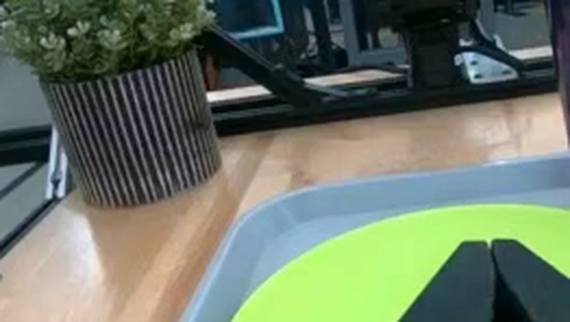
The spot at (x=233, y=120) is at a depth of 76.6 centimetres.
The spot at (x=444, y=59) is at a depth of 71.4 centimetres.
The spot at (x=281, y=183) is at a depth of 61.9 centimetres.
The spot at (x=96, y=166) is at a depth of 63.6 centimetres.
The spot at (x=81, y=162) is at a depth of 64.3 centimetres.
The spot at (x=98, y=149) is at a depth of 62.6 centimetres.
